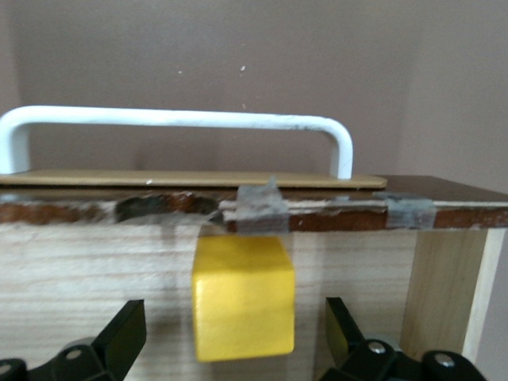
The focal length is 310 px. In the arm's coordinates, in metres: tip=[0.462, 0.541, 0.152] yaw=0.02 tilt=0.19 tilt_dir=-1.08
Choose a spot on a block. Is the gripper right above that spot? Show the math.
Block: pixel (242, 298)
Going straight down, the gripper lands at: (235, 303)
Gap right in the picture ≈ 0.002 m
Gap up in the picture ≈ 0.019 m
Picture right, in the arm's axes = (cos(yaw), sin(yaw)) = (cos(0.02), sin(0.02)) = (1.000, 0.020)
Picture up, in the arm's axes = (-sin(yaw), cos(yaw)) = (-0.020, 1.000)
Move = gap right · picture right + gap up · picture up = 0.002 · (1.000, 0.020) + 0.019 · (-0.020, 1.000) = (0.002, 0.019) m
Goal = tip + move = (0.462, 0.541) + (0.002, 0.019) = (0.464, 0.560) m
Length of the move = √(0.002² + 0.019²) = 0.019 m
Lined up (within 0.02 m)? 0.019 < 0.02, so yes
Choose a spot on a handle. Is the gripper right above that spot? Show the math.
Handle: pixel (175, 118)
Going straight down, the gripper lands at: (235, 303)
Gap right in the picture ≈ -0.025 m
Gap up in the picture ≈ 0.096 m
Picture right, in the arm's axes = (cos(yaw), sin(yaw)) = (cos(0.02), sin(0.02)) = (1.000, 0.020)
Picture up, in the arm's axes = (-sin(yaw), cos(yaw)) = (-0.020, 1.000)
Move = gap right · picture right + gap up · picture up = -0.025 · (1.000, 0.020) + 0.096 · (-0.020, 1.000) = (-0.027, 0.096) m
Goal = tip + move = (0.462, 0.541) + (-0.027, 0.096) = (0.435, 0.637) m
Length of the move = √((-0.027)² + 0.096²) = 0.100 m
Lined up (within 0.02 m)? 0.100 ≥ 0.02, so no
